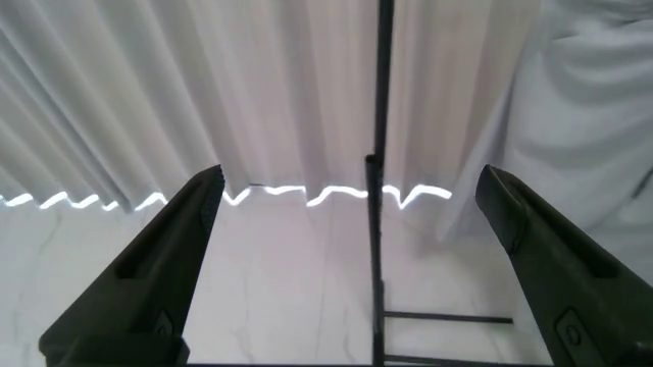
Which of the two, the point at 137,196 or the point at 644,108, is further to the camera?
the point at 137,196

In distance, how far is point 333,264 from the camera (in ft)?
4.25

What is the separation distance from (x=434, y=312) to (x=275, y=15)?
1106 millimetres

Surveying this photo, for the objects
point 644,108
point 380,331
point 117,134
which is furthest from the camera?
point 117,134

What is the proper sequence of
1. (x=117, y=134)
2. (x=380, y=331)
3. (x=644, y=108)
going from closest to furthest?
(x=644, y=108), (x=380, y=331), (x=117, y=134)

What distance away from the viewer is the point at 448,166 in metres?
1.40

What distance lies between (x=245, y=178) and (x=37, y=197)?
3.570 feet

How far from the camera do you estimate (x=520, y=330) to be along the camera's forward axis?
1052 millimetres

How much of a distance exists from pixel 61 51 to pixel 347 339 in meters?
1.39

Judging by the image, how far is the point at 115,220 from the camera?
1561mm

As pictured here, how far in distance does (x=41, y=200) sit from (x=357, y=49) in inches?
68.21

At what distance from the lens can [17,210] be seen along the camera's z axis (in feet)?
5.45

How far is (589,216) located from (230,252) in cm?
119.7

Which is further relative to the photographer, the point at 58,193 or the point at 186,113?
the point at 58,193

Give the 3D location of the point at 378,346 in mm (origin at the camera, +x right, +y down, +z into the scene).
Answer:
(171, 512, 1049)

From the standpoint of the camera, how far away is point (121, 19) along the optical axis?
1.05 metres

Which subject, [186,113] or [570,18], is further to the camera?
[186,113]

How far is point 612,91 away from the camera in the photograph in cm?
48.5

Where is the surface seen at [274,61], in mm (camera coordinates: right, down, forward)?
(-171, -429, 1149)

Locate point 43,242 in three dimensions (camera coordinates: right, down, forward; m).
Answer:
(-1.297, 0.264, 1.516)

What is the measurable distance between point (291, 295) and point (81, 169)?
43.81 inches

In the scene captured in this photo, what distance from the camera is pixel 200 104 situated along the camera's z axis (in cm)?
126.0

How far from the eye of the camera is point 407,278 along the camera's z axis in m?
1.23
